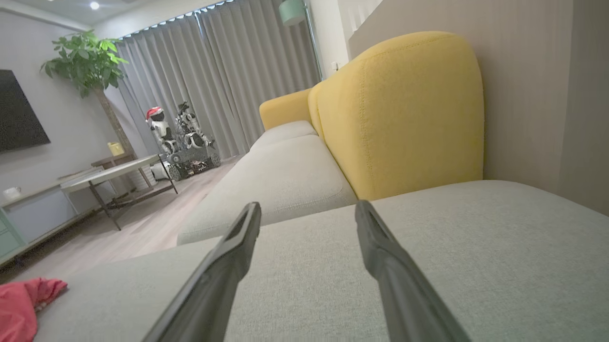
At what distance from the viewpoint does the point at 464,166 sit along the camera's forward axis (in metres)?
0.564

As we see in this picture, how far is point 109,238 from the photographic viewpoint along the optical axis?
179.2 cm

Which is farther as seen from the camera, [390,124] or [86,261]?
[86,261]

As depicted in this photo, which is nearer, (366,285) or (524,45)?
(366,285)

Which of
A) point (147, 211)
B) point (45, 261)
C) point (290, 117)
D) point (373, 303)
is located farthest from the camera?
point (290, 117)

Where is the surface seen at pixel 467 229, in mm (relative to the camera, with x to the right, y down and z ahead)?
(228, 54, 325)

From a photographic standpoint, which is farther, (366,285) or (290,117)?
(290,117)

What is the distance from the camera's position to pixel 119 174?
186.0 cm

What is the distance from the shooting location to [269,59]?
3351 millimetres

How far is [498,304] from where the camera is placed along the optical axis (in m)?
0.219

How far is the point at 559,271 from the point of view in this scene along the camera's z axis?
231mm

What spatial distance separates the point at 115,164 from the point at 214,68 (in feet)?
6.094

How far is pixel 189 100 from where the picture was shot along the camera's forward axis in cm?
349.9

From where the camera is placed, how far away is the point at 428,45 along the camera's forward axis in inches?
19.12

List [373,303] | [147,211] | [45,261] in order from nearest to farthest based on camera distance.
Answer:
[373,303], [45,261], [147,211]

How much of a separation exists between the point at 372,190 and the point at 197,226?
1.677 ft

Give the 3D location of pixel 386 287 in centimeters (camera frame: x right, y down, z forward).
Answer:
(2.6, 3.1, 7.5)

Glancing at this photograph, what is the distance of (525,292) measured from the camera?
22.2cm

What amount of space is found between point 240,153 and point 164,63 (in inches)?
65.12

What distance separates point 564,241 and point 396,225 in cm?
19.7

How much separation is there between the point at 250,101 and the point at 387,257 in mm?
3828

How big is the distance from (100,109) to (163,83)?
902 mm

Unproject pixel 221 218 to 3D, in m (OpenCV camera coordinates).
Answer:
(-0.245, 0.081, 0.687)
